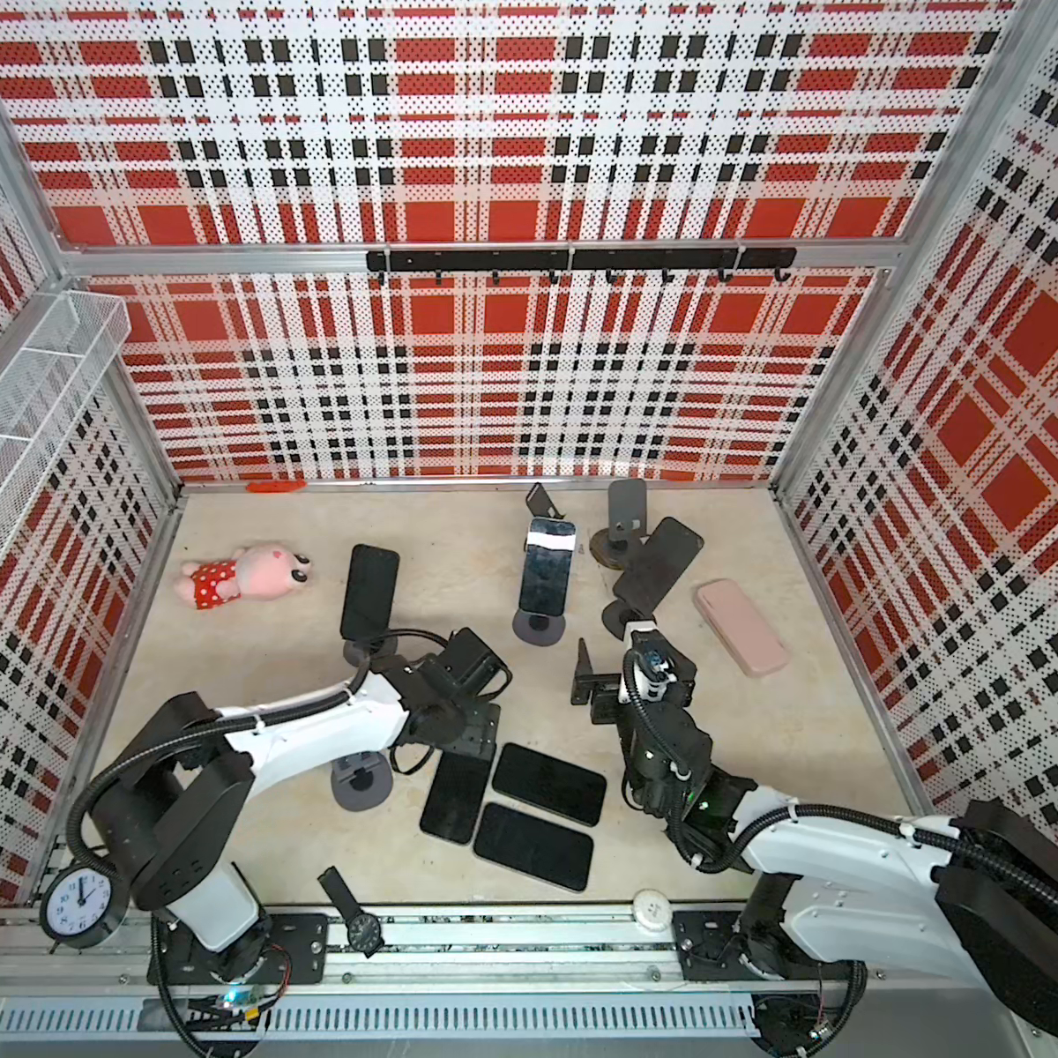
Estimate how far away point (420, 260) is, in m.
0.900
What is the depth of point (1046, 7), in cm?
69.4
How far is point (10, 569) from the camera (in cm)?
83.2
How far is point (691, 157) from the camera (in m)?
0.831
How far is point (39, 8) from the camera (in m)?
0.712
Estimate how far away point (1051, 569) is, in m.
0.719
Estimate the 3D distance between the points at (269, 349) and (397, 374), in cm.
21.2
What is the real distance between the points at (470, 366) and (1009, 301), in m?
0.710
